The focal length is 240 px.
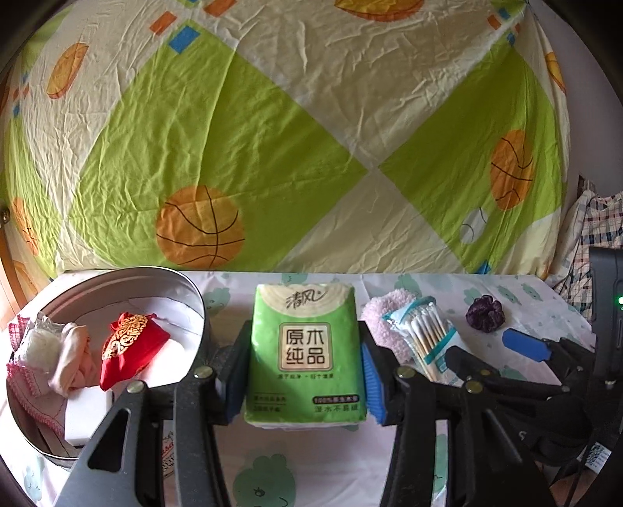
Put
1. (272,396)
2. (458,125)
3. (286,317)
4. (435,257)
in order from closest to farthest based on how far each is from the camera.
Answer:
(272,396), (286,317), (458,125), (435,257)

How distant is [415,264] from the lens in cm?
38.6

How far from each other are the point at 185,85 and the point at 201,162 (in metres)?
0.12

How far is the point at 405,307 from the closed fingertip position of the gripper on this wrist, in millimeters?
122

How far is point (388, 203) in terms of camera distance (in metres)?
0.34

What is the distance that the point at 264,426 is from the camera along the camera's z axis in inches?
3.24

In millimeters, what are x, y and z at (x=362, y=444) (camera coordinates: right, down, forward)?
(46, 141, 146)

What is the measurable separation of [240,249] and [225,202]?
8.1 centimetres

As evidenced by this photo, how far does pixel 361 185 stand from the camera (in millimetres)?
314

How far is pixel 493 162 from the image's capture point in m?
0.29

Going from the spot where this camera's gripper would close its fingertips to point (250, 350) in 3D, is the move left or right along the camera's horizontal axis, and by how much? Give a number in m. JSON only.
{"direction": "left", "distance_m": 0.023}

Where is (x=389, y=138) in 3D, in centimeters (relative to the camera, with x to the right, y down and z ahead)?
(11.3, -17.0, 26.9)

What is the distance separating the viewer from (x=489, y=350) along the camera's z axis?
0.22 metres

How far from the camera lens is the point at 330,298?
0.11m

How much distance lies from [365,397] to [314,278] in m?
0.29

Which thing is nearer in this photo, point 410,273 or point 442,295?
point 442,295

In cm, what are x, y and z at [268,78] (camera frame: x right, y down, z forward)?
(-4.5, -23.2, 22.3)

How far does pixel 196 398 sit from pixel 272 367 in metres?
0.04

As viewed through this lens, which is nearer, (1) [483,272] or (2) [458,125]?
(2) [458,125]

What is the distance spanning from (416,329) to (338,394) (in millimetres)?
135

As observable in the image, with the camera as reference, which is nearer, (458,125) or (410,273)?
(458,125)

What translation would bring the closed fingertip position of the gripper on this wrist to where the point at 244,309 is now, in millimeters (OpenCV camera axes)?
(-80, 23, 177)

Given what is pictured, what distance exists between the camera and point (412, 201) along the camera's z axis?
1.107 ft

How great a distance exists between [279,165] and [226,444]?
12.05 inches

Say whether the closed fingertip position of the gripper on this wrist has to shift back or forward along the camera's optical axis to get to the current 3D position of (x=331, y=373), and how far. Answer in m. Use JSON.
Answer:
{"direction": "back", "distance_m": 0.042}

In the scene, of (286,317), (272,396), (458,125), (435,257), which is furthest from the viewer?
(435,257)

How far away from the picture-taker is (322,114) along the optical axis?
252 mm
